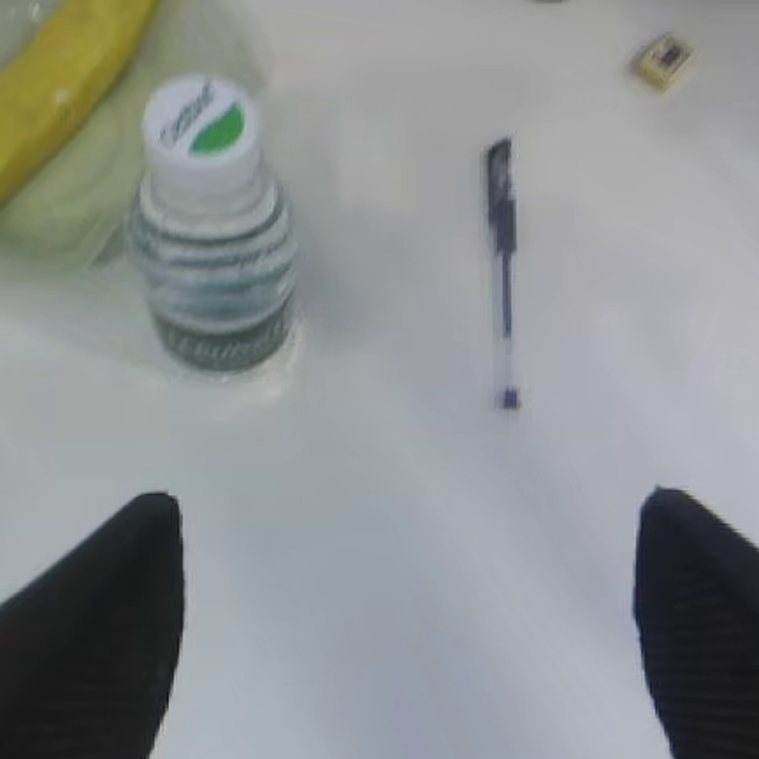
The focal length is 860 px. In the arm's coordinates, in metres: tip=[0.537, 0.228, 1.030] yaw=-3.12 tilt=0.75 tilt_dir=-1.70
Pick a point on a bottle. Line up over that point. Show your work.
Bottle: pixel (209, 232)
Going straight down, the gripper lands at: (311, 626)
Gap right in the picture ≈ -0.045 m
Gap up in the picture ≈ 0.112 m
Picture right, in the arm's axes = (cos(yaw), sin(yaw)) = (cos(-3.12), sin(-3.12)) = (-1.000, -0.022)
Picture up, in the arm's axes = (-sin(yaw), cos(yaw)) = (0.022, -1.000)
Move = gap right × picture right + gap up × picture up = -0.045 × (-1.000, -0.022) + 0.112 × (0.022, -1.000) = (0.047, -0.111) m
Goal = tip + move = (0.537, 0.228) + (0.047, -0.111) = (0.584, 0.117) m
Length of the move = √(0.047² + (-0.111)²) = 0.121 m
Lined up before moving (within 0.02 m)? 0.121 ≥ 0.02, so no
